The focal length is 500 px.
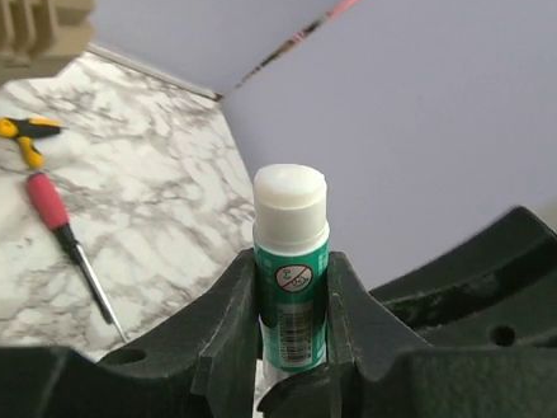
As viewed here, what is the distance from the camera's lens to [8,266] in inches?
17.84

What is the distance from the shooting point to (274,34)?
895 millimetres

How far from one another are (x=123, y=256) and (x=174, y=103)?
33.8cm

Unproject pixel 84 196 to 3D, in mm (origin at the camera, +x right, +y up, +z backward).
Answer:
(-213, 14, -564)

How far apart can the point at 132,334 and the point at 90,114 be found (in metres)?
0.28

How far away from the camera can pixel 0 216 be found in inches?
18.49

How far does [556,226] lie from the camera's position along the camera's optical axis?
0.20 m

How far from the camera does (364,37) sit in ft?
2.82

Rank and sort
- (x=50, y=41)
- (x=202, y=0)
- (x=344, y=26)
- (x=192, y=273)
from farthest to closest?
1. (x=344, y=26)
2. (x=202, y=0)
3. (x=192, y=273)
4. (x=50, y=41)

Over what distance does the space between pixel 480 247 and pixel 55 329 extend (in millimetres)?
398

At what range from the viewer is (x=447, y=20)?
784mm

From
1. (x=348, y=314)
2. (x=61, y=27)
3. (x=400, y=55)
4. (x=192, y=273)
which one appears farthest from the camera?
(x=400, y=55)

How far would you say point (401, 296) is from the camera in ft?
0.58

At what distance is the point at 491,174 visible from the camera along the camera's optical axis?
73.3 centimetres

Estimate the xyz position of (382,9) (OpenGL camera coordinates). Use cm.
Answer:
(18.1, 34.6, -84.5)

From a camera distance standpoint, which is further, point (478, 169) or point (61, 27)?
point (478, 169)

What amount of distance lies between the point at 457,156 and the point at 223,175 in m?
0.38

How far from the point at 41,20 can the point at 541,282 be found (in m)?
0.32

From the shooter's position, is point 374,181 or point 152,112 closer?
point 152,112

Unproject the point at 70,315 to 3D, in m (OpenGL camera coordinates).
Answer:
(-0.193, -0.099, -0.478)

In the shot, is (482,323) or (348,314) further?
(482,323)

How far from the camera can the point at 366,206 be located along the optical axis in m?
0.83

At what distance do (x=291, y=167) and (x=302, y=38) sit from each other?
85.8cm
